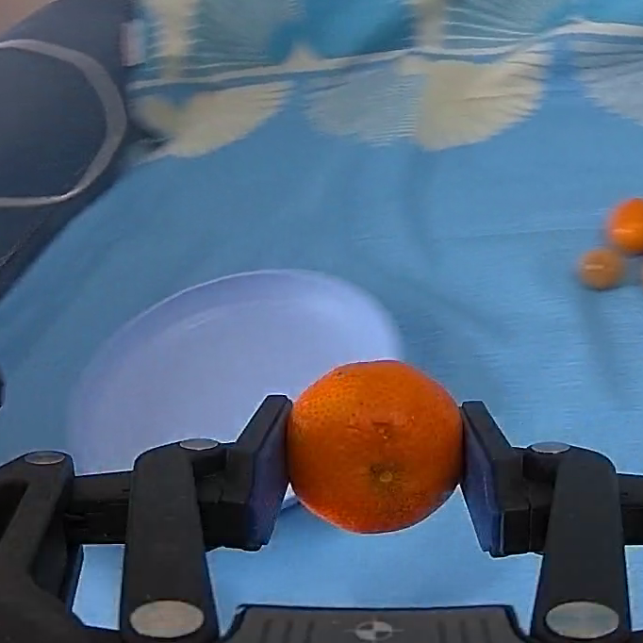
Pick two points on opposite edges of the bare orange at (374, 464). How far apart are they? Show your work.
True size ~ 3.1 cm
Edges: (374, 362), (374, 533)
Size in the image = 533 - 362 = 171 px
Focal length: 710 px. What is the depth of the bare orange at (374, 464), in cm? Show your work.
Depth = focal length * true size / size in the image = 710 * 3.1 / 171 = 12.9 cm
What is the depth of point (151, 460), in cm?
9.1
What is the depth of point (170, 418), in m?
0.40
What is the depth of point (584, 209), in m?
0.49
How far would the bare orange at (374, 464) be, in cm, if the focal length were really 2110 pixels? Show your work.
Depth = focal length * true size / size in the image = 2110 * 3.1 / 171 = 38.3 cm
